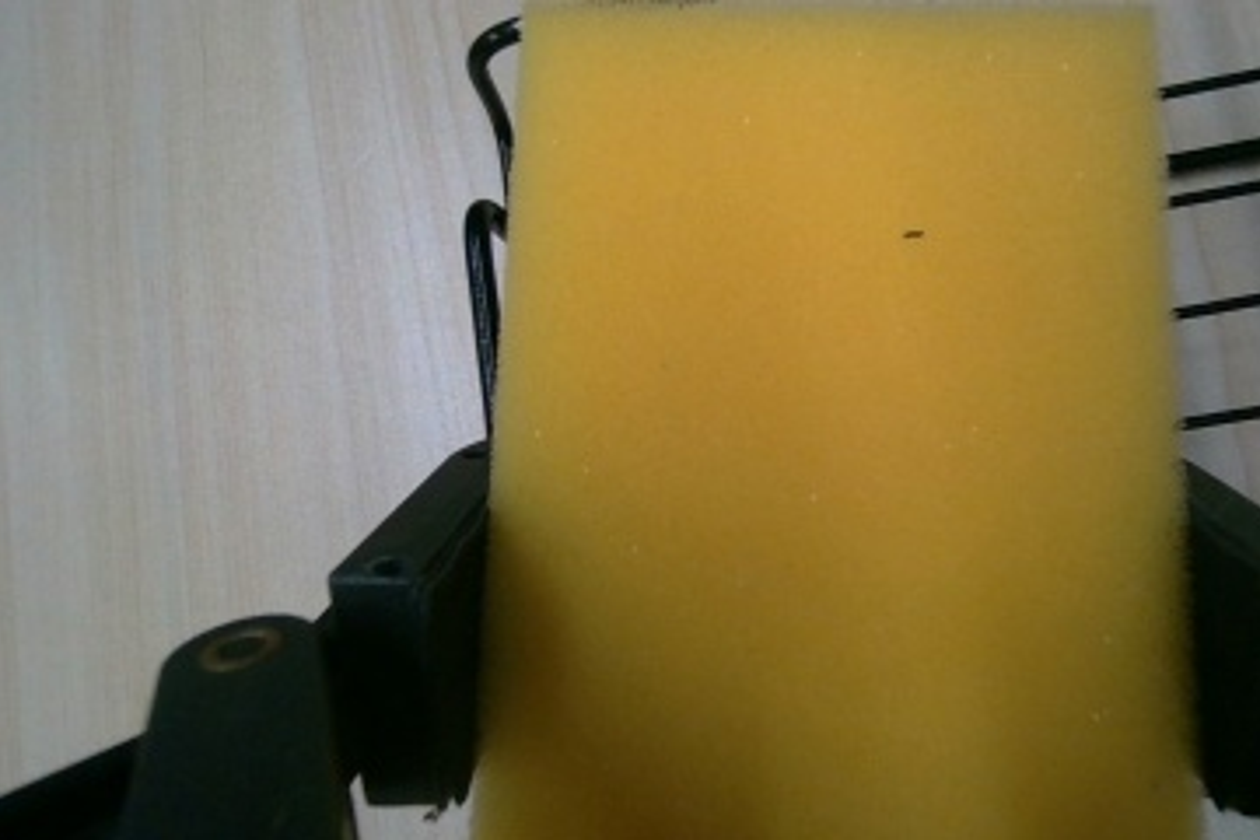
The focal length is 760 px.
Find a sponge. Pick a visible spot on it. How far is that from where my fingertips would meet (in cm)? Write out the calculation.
Where the fingertips would meet: at (793, 463), depth ≈ 11.2 cm
Sponge: at (834, 439), depth ≈ 6.5 cm
Forward = object depth − fingertip depth = 6.5 − 11.2 = -4.7 cm
Right of the fingertips ≈ 0.0 cm
Down from the fingertips ≈ -0.5 cm
Total distance = √(forward² + right² + down²) = √((-4.7)² + 0.0² + (-0.5)²) = 4.7 cm
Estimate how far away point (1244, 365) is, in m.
0.148
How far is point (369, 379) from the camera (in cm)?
16.7
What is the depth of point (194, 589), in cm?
16.5
